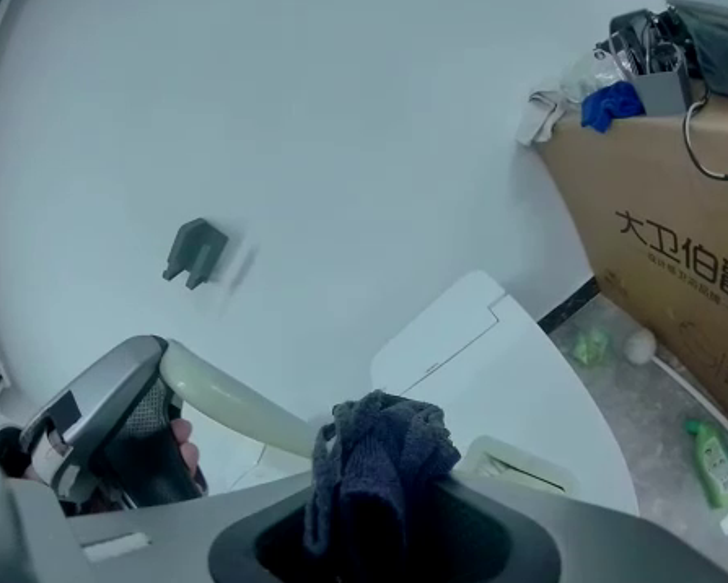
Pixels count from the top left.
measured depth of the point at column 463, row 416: 36.5 centimetres
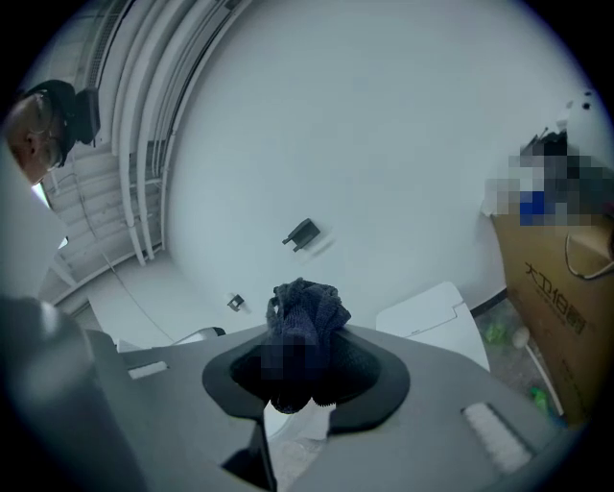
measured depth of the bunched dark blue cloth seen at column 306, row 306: 9.2 centimetres
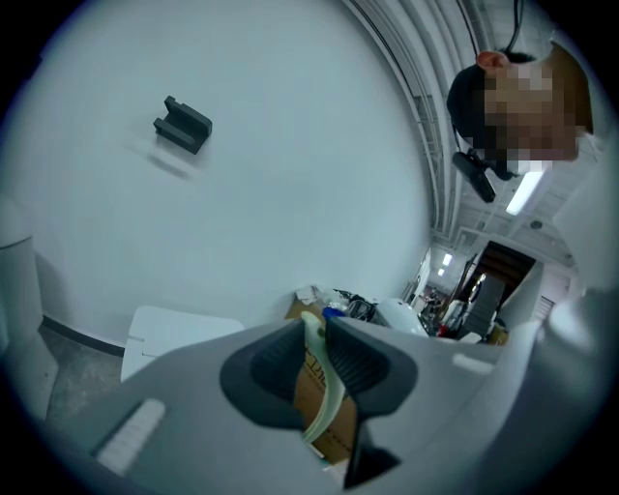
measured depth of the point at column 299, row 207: 68.4 centimetres
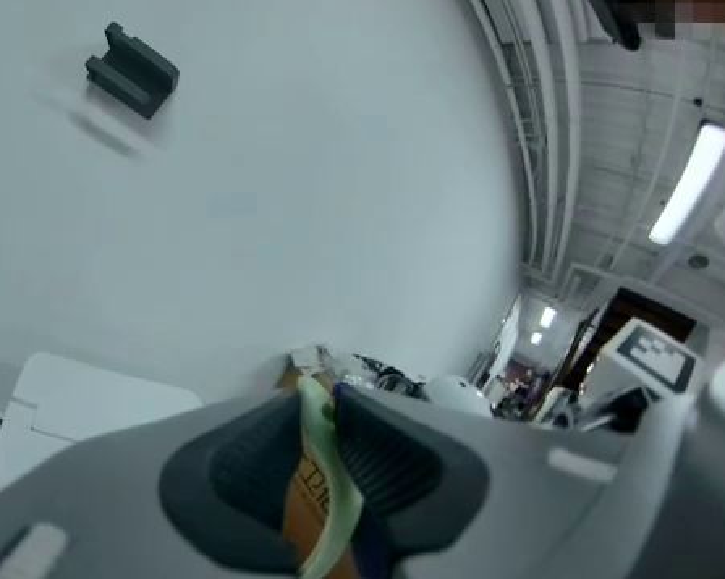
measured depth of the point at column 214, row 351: 62.9 centimetres
